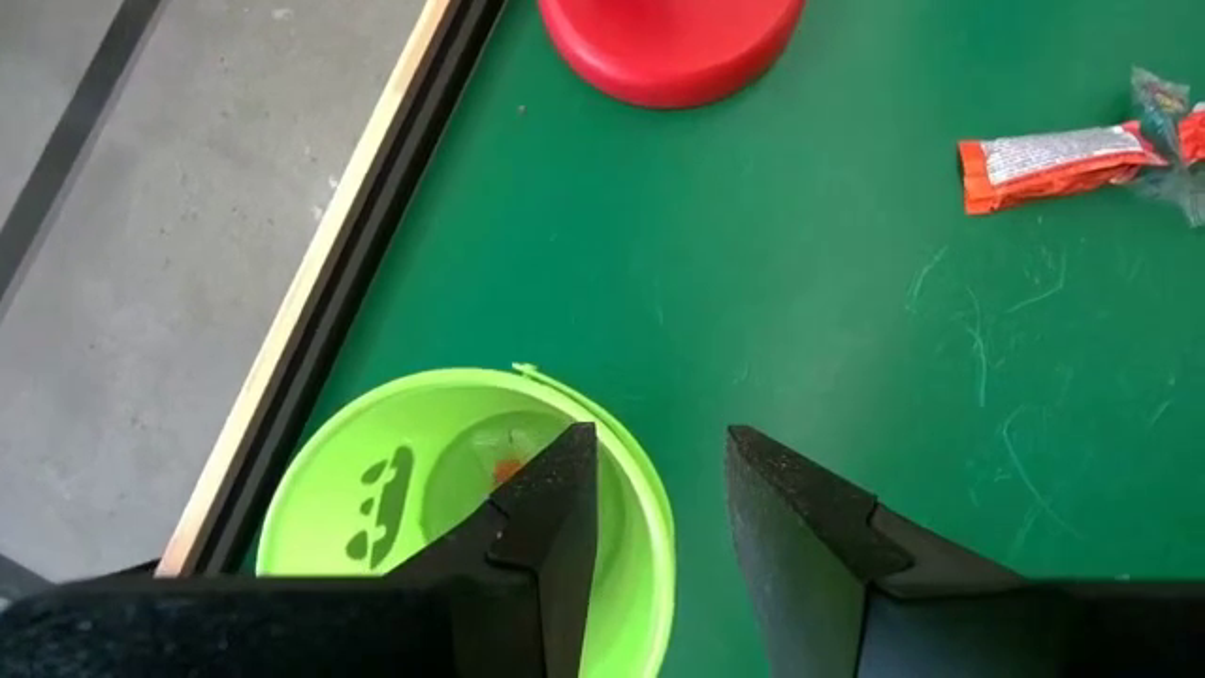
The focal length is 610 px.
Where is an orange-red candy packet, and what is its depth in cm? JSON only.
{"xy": [1040, 166], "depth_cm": 31.0}
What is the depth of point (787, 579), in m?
0.08
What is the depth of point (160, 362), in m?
1.20
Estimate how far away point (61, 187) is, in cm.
124.5
